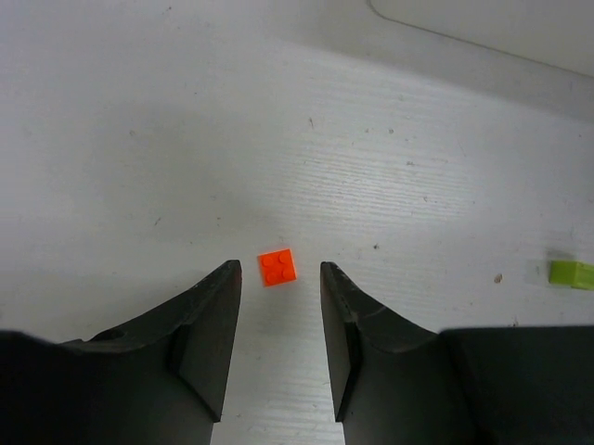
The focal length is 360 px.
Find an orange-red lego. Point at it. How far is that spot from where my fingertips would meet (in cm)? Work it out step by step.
Where the fingertips would meet: at (284, 267), depth ≈ 14.9 cm
Orange-red lego: at (277, 266), depth ≈ 18.2 cm
Forward = object depth - fingertip depth = 18.2 - 14.9 = 3.3 cm
Right of the fingertips ≈ -0.5 cm
Down from the fingertips ≈ 0.3 cm
Straight-line distance = √(forward² + right² + down²) = √(3.3² + (-0.5)² + 0.3²) = 3.4 cm
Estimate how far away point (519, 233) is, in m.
0.199
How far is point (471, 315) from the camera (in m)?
0.193
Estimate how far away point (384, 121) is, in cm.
19.4
